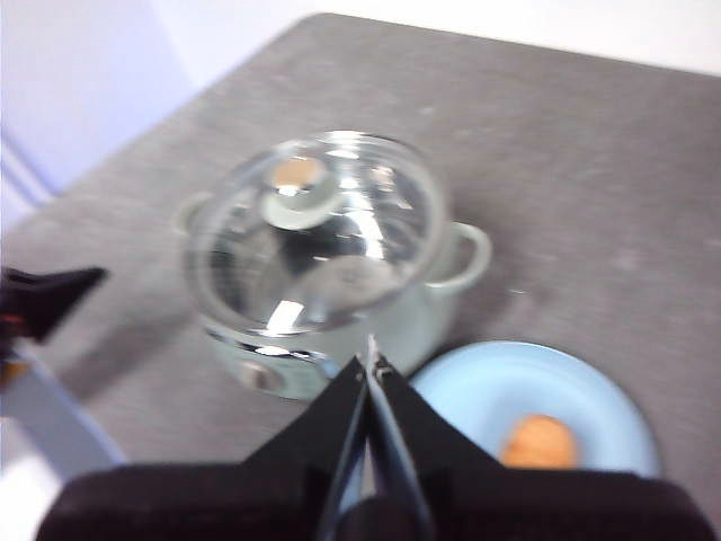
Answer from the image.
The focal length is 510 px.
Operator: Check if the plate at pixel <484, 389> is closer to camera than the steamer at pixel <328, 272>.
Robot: yes
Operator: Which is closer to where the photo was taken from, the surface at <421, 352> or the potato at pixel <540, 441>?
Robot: the potato at pixel <540, 441>
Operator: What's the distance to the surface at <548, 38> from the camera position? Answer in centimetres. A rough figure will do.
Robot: 77 cm
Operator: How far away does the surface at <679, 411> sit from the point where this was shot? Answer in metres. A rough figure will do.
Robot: 0.42 m
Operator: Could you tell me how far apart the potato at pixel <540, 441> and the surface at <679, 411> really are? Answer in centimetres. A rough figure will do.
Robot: 14 cm
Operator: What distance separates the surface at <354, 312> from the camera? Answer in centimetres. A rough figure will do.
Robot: 38 cm
